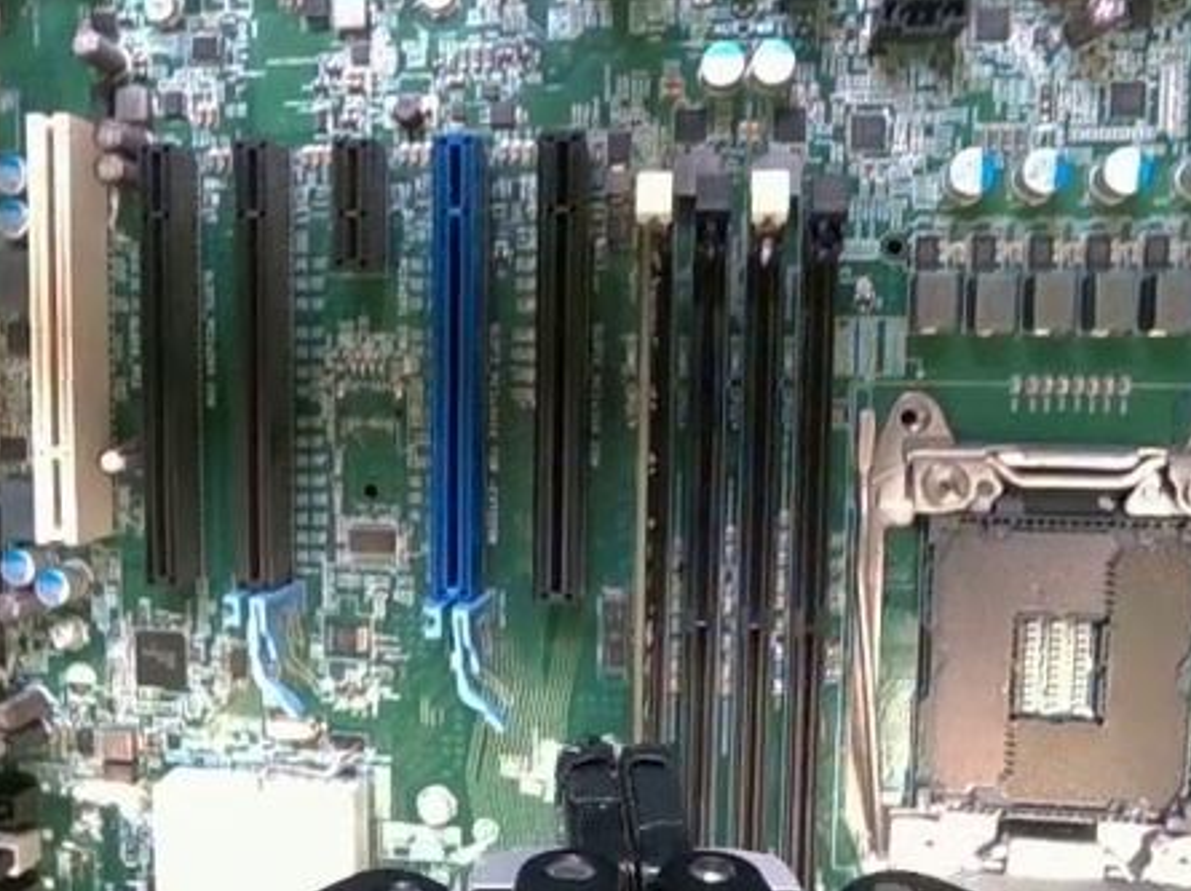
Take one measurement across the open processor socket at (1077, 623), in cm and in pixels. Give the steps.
Actual span ≈ 8.2 cm
Endpoints: (1073, 886), (1080, 447)
Span in pixels = √((1080 − 1073)² + (886 − 447)²) = 439 px
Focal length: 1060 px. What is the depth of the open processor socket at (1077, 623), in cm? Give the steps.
Depth = focal length × actual span ÷ span in pixels = 1060 × 8.2 ÷ 439 = 19.8 cm
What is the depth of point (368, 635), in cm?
21.8
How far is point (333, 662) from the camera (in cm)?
22.0
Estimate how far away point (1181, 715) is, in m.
0.194
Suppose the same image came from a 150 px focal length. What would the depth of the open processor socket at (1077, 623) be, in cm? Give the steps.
Depth = focal length × actual span ÷ span in pixels = 150 × 8.2 ÷ 439 = 2.8 cm
